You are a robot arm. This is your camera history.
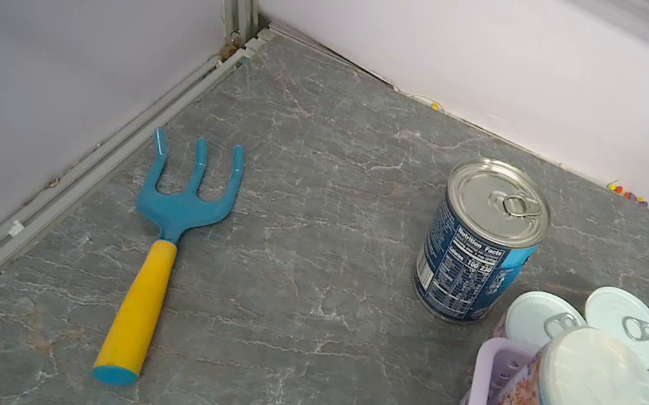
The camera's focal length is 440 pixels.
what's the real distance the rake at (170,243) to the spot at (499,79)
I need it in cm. 41.1 centimeters
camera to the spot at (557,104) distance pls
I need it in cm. 51.9 centimeters
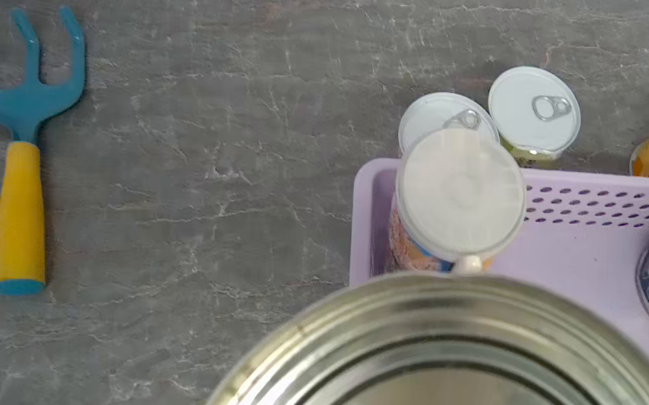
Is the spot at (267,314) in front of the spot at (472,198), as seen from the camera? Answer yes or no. no
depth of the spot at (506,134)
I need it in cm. 31.2 centimeters
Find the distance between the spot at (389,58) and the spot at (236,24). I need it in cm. 13.7 centimeters
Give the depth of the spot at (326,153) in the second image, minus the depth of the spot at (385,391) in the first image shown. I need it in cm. 5.6 centimeters
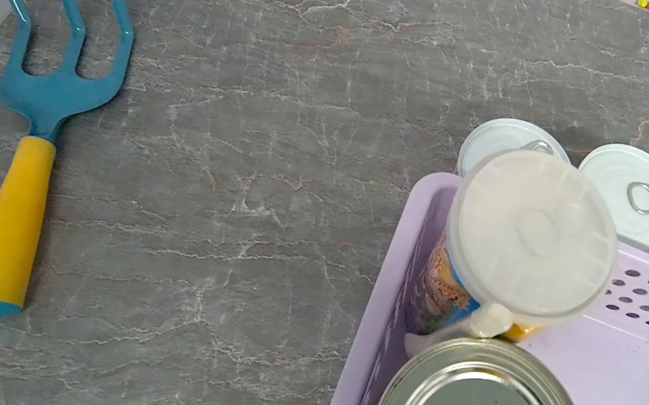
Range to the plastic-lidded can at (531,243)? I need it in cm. 14.5 centimeters
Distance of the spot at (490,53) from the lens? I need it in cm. 37.2 centimeters
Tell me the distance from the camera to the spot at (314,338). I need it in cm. 27.9 centimeters
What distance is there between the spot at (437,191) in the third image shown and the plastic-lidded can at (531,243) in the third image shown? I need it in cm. 7.6 centimeters
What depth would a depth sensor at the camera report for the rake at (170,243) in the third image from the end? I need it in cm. 37.9 centimeters
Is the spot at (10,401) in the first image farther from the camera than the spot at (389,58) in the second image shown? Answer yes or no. no
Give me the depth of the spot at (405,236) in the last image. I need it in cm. 21.2 centimeters
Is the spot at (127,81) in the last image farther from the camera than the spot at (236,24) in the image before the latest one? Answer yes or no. no
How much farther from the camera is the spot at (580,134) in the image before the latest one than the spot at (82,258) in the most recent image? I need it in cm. 6.7 centimeters
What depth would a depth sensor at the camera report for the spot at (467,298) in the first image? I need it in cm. 33.5 centimeters
